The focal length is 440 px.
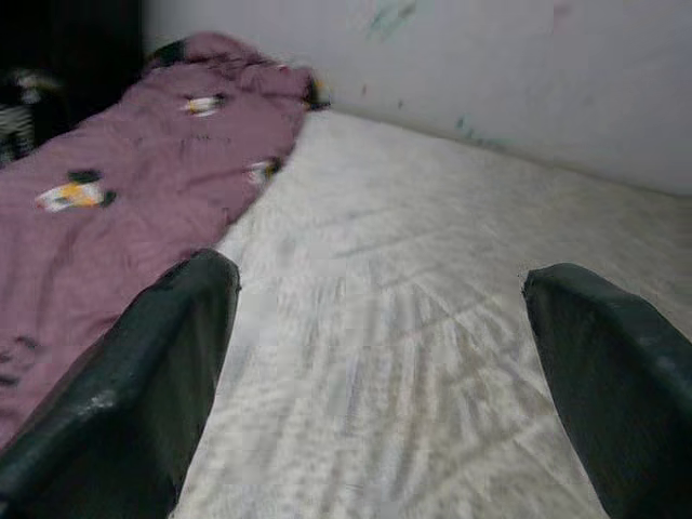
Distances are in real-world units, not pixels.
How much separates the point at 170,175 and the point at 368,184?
42.0cm

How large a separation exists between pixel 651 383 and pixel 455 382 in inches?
22.21

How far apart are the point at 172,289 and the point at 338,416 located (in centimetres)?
48.1

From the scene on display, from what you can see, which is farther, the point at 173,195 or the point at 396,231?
the point at 396,231

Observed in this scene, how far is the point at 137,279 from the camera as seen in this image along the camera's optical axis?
0.59 m

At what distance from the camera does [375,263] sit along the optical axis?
2.529 ft

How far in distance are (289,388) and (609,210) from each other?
1040mm

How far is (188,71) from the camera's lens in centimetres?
119.1

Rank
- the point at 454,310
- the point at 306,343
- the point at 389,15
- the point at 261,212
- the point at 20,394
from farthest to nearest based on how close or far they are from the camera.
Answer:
the point at 389,15
the point at 261,212
the point at 454,310
the point at 306,343
the point at 20,394

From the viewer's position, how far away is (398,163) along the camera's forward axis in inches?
44.43

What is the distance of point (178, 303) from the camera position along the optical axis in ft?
0.24

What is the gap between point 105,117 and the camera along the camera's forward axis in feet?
3.11

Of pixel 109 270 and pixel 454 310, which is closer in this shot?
pixel 109 270

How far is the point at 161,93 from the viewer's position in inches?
42.16

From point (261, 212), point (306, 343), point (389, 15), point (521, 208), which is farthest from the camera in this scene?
point (389, 15)

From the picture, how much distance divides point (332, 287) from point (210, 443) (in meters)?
0.30

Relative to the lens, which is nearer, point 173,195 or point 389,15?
point 173,195

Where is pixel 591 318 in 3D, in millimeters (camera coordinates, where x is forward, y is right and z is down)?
(76, 42, 11)

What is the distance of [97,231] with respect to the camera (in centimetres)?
66.3

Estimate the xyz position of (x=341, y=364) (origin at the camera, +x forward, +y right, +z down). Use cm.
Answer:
(57.9, -0.8, 14.6)

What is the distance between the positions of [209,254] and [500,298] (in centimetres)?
73.3

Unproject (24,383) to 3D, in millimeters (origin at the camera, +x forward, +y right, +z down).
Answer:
(447, -330, 132)

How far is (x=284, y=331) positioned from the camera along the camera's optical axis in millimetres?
607
